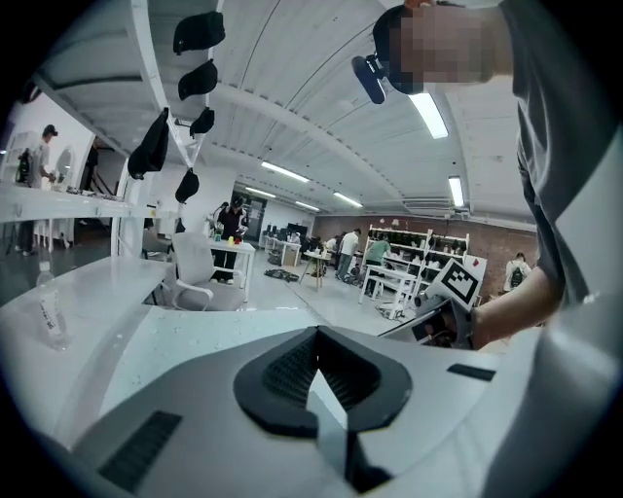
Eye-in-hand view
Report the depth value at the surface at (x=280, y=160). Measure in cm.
339.9 cm.

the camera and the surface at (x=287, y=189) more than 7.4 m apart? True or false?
False.

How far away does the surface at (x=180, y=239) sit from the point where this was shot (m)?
0.856 m.

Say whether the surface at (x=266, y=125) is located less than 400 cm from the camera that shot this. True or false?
True.

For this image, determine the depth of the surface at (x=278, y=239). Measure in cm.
459.0 cm.

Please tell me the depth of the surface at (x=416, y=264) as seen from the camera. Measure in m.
3.437 m.

